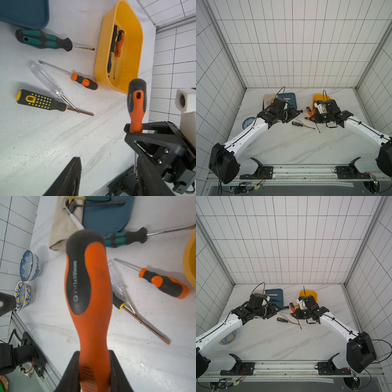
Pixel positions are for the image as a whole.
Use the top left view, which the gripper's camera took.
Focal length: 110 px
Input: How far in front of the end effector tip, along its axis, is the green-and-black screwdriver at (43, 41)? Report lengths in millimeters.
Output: 164 mm
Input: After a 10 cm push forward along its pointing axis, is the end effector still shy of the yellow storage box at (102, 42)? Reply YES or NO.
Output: YES
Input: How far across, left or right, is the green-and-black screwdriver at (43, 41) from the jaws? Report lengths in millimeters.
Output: left by 115 mm
